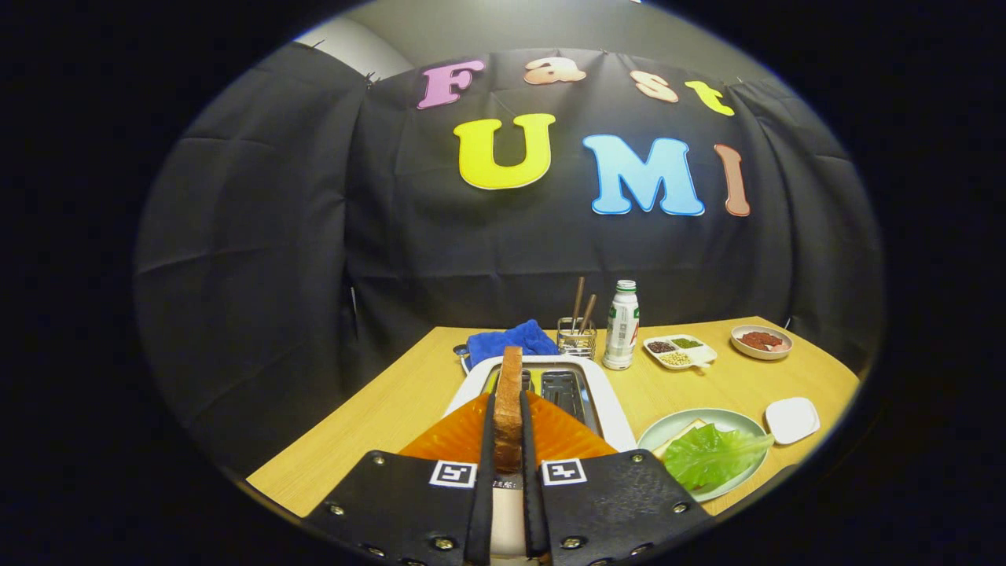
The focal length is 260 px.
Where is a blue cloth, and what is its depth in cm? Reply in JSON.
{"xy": [487, 343], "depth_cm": 51.4}
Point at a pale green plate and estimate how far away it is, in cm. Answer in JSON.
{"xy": [658, 431], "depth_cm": 25.9}
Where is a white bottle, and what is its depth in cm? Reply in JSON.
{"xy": [623, 315], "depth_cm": 45.7}
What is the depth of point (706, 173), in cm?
55.8
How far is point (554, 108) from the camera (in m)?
0.603
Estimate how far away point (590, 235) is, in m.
0.677
